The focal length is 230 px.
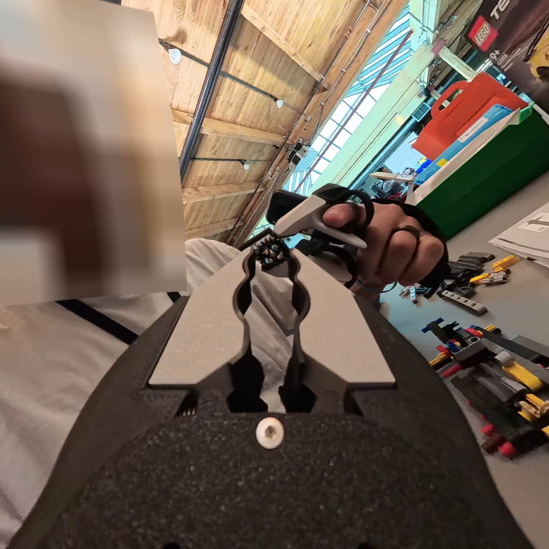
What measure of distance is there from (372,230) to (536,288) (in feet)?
0.55

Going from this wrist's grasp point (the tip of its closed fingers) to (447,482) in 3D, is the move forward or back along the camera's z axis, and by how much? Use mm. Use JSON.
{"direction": "back", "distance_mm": 109}

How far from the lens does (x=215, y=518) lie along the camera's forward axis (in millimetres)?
39

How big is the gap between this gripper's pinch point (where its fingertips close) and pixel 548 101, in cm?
52.2

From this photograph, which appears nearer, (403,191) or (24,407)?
(24,407)

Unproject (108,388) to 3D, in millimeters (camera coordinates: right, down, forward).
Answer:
(-45, 31, 62)

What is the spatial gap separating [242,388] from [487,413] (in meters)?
0.30

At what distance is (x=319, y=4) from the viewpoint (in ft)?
10.58

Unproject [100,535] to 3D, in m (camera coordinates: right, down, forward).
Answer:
(-0.028, 0.042, 0.037)

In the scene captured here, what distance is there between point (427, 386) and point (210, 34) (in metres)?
3.68

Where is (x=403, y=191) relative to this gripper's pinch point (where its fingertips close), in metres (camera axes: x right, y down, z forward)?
(1.703, -1.084, 2.884)

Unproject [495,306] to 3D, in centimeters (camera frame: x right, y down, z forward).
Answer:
(22.7, 3.3, 23.7)

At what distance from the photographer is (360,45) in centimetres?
403.9

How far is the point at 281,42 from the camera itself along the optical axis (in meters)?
2.91

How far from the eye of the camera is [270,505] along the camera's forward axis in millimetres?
40

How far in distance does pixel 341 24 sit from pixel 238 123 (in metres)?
2.33

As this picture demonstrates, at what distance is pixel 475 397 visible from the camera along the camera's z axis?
169mm

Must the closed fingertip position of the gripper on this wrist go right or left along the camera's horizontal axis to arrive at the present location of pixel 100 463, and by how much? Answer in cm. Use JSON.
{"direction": "left", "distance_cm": 3.6}

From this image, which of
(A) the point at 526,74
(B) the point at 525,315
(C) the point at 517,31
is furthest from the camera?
(A) the point at 526,74

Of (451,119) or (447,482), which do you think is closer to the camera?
(447,482)

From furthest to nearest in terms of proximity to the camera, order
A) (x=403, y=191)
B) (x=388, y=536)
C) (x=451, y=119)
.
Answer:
(x=403, y=191) > (x=451, y=119) > (x=388, y=536)

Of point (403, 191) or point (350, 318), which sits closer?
point (350, 318)

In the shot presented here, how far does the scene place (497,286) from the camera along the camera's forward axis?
10.18 inches

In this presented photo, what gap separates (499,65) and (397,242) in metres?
0.43

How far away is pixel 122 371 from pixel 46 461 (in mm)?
278

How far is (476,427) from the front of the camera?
161mm

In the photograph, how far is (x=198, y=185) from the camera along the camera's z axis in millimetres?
4259
